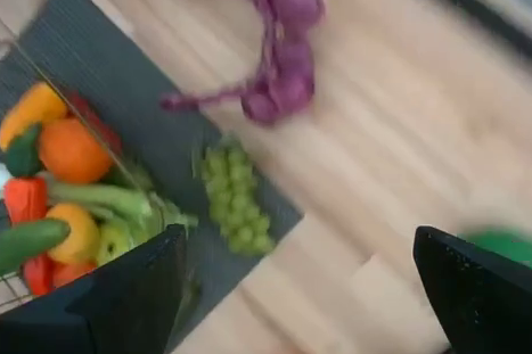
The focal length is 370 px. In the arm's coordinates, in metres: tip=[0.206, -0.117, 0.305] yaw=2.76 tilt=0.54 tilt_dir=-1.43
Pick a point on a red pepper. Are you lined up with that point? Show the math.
Red pepper: at (25, 190)
Going straight down, the gripper lands at: (359, 221)
Gap right in the image ≈ -0.331 m
Gap up in the image ≈ 0.030 m
Image right, in the arm's axes = (cos(yaw), sin(yaw)) = (cos(2.76), sin(2.76)) = (-0.928, 0.372)
Image up, in the arm's axes = (-sin(yaw), cos(yaw)) = (-0.372, -0.928)
Move = gap right × image right + gap up × image up = -0.331 × (-0.928, 0.372) + 0.030 × (-0.372, -0.928) = (0.296, -0.151) m
New position = tip + move = (0.206, -0.117) + (0.296, -0.151) = (0.502, -0.268) m
Length of the move = √(0.296² + (-0.151)²) = 0.332 m
Lined up (within 0.02 m)? 0.332 ≥ 0.02, so no
